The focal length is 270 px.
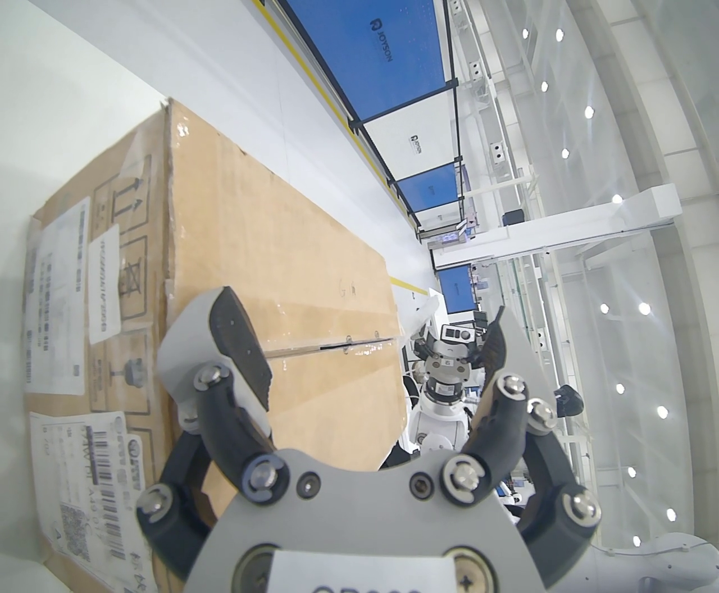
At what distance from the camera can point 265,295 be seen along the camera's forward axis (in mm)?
149

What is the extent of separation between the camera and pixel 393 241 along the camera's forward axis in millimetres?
3817

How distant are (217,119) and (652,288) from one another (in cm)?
613.3

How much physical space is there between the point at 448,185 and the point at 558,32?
380.2cm

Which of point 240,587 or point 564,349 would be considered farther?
point 564,349

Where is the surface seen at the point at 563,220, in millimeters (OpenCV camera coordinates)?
(3415, -1321, 4491)

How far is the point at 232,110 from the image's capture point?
1.277m

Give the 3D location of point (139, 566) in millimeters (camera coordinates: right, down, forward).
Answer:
(-90, 107, 94)

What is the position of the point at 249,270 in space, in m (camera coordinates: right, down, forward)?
(-0.061, -0.014, 0.140)

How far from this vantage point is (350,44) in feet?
6.376

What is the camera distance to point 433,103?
2566 millimetres

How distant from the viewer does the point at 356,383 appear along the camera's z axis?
24.1cm

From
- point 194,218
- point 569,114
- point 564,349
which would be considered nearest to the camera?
point 194,218

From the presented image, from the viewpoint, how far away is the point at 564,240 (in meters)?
4.492

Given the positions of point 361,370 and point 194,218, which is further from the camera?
point 361,370

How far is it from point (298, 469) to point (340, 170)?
8.715 feet

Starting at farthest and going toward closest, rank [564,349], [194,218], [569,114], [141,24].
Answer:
1. [564,349]
2. [569,114]
3. [141,24]
4. [194,218]

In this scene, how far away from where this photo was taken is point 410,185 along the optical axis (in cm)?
389.5

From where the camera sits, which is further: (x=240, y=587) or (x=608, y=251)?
(x=608, y=251)

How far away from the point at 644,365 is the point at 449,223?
4.324 meters

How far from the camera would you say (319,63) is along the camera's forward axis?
2.067 m

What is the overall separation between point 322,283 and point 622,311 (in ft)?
21.645

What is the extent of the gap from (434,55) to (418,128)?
0.815 metres
